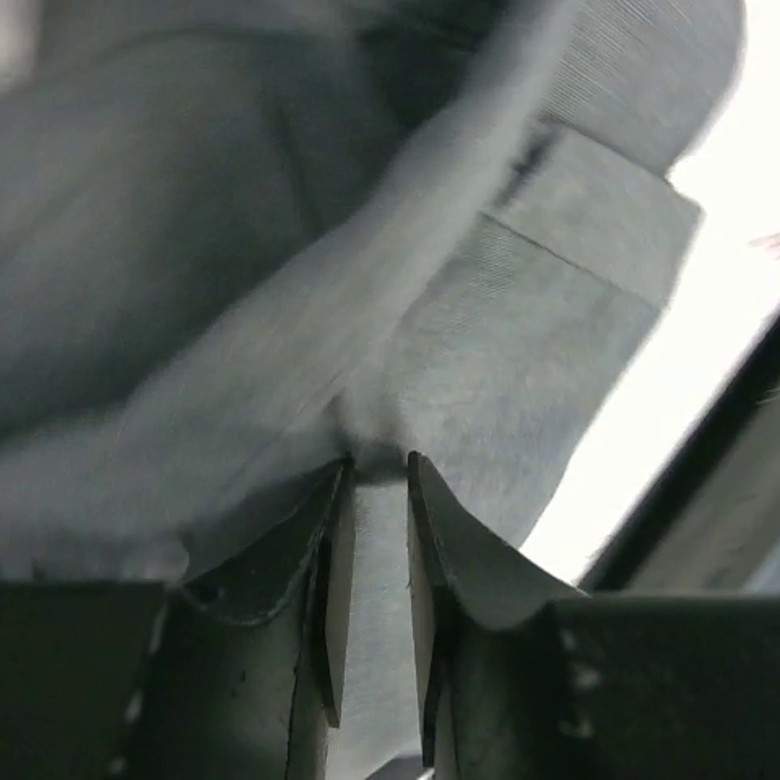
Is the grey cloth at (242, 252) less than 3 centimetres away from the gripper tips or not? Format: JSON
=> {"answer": false}
